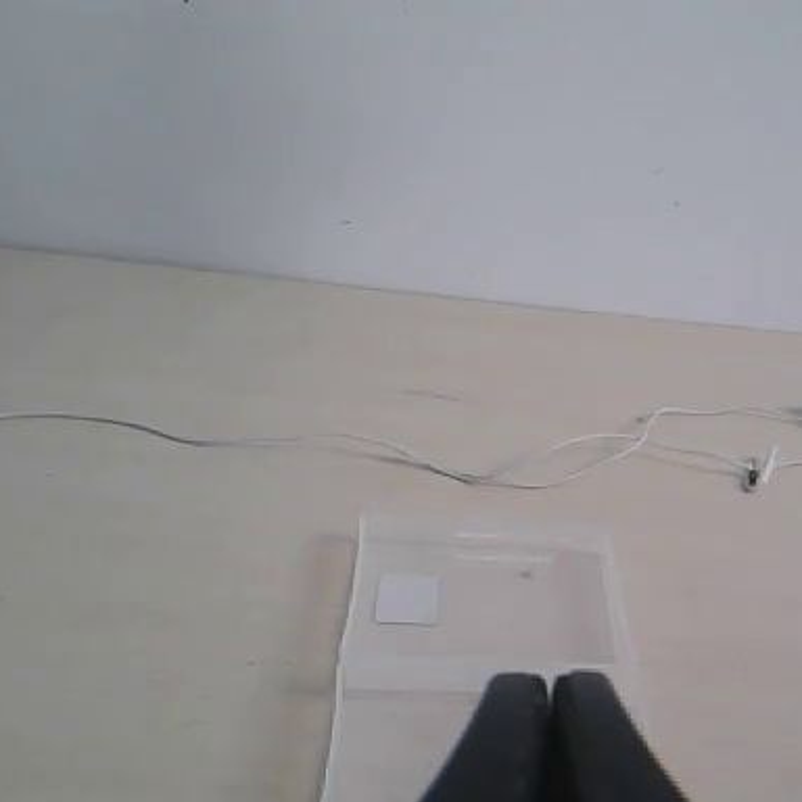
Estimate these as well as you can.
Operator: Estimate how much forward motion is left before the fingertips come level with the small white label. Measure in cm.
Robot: approx. 28.4 cm
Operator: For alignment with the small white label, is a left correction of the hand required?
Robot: yes
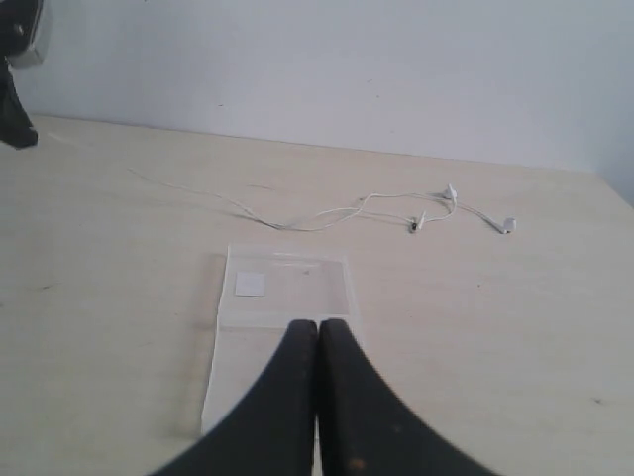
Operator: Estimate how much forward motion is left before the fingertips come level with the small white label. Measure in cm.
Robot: approx. 28.4 cm
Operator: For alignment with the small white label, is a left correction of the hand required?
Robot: yes
